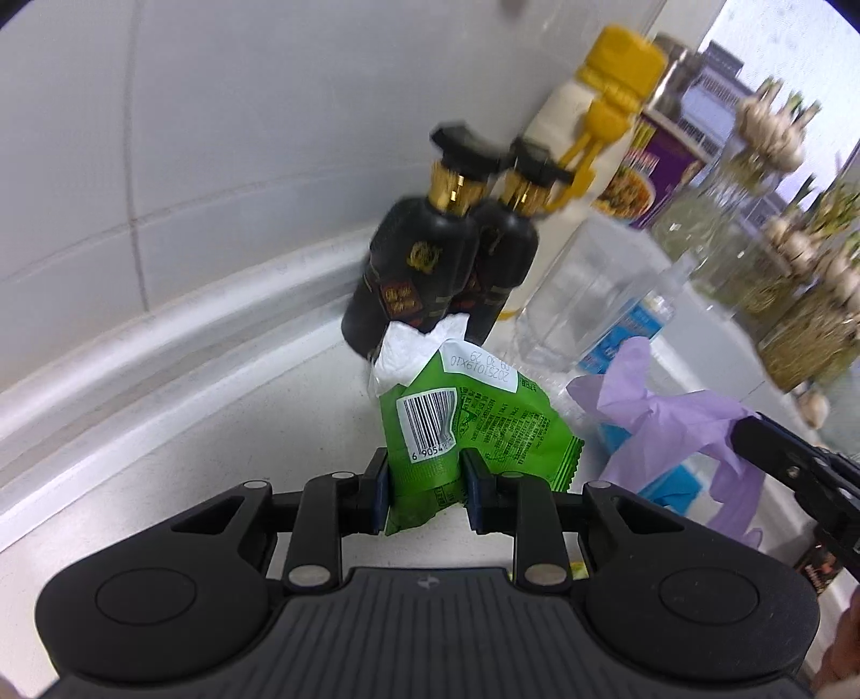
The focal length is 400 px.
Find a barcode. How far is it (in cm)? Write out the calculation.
Location: (425, 416)
Edge pixels: (423, 392), (439, 454)
Span in pixels = √((439 − 423)² + (454 − 392)²) = 64 px
True span ≈ 2.1 cm
Depth = focal length × true span / span in pixels = 400 × 2.1 / 64 = 13.1 cm
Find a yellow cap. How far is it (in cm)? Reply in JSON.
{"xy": [622, 54], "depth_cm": 16.1}
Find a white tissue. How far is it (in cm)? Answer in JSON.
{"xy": [407, 350], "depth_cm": 21.5}
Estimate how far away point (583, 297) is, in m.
0.302
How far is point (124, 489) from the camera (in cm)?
15.0
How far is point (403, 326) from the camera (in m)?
0.219
